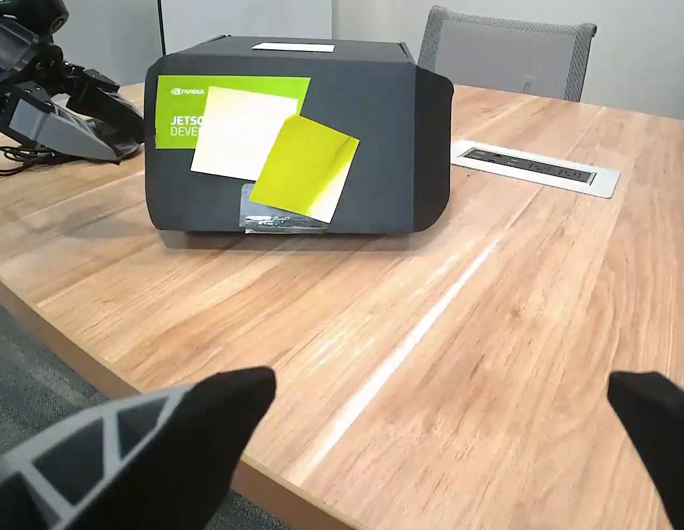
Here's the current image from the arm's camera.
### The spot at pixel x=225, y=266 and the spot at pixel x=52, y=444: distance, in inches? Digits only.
15.0

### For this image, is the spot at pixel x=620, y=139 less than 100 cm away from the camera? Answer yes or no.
Yes

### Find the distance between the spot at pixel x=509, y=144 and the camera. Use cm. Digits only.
78.1

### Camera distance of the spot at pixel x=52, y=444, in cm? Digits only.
8.0

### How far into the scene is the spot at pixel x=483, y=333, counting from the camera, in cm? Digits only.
36.4

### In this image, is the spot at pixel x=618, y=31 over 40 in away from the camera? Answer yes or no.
Yes

